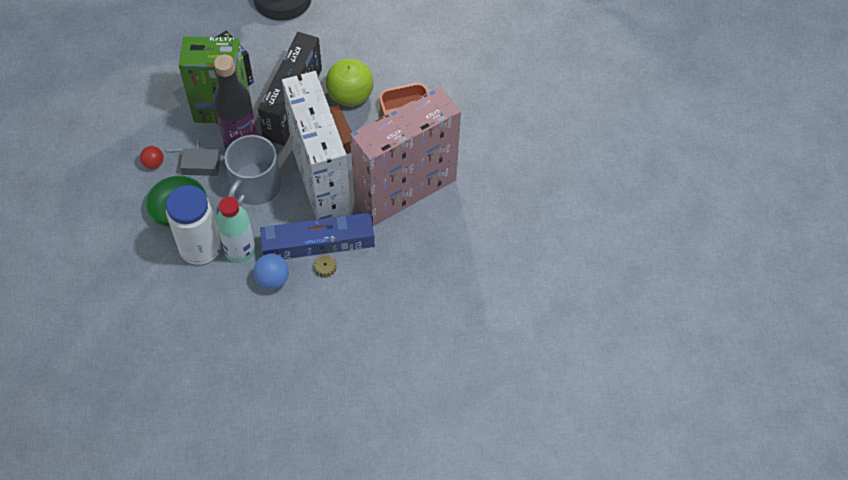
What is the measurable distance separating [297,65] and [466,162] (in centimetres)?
33.2

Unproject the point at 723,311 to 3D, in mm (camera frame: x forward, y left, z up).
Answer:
(1858, -480, -115)

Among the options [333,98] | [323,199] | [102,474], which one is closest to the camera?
[102,474]

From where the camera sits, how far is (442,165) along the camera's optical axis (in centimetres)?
190.1

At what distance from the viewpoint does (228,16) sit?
84.30 inches

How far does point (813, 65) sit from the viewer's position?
2.105 meters

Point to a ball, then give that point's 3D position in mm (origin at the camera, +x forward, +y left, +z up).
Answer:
[151, 157], at (1943, 457, 138)

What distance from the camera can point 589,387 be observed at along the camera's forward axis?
5.872 feet

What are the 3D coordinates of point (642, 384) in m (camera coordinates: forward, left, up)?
(1.794, -0.338, -0.224)

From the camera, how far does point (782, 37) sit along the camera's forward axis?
84.10 inches

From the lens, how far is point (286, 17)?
2.127 meters

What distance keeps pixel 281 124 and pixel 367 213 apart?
217 millimetres

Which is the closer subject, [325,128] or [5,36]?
[325,128]

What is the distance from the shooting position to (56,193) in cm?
194.8

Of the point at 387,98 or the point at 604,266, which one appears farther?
the point at 387,98

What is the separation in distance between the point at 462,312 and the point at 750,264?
482 millimetres

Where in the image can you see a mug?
(250,164)

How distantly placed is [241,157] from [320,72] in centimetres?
24.0

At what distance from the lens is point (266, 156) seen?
1.952 meters
